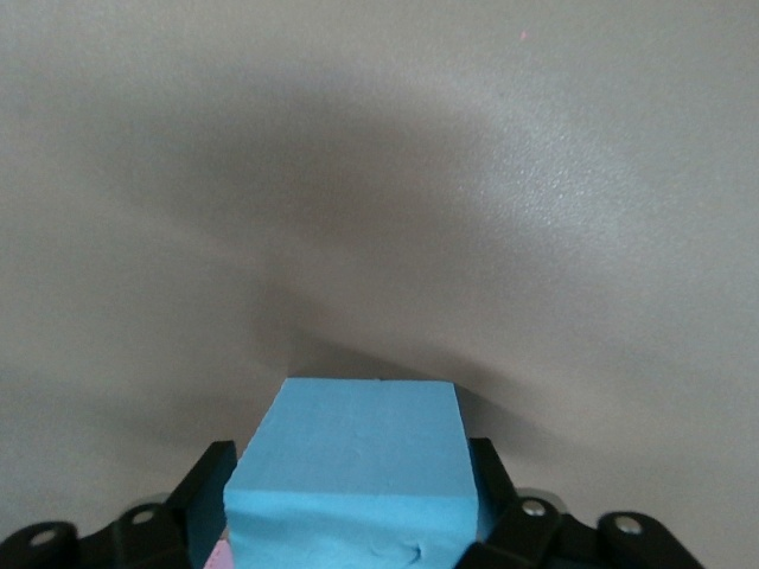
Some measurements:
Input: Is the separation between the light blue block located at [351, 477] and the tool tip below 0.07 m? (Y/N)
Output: Y
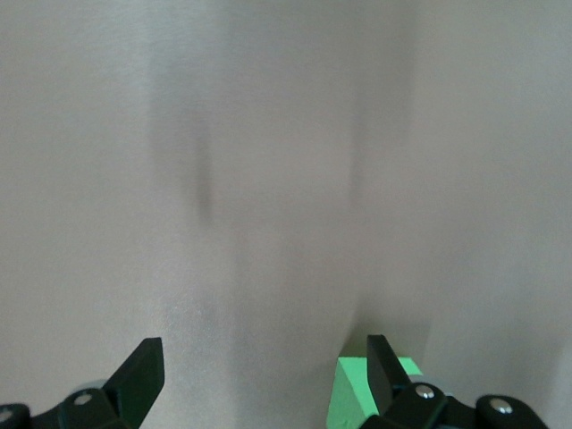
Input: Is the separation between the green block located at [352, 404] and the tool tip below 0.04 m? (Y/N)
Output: N
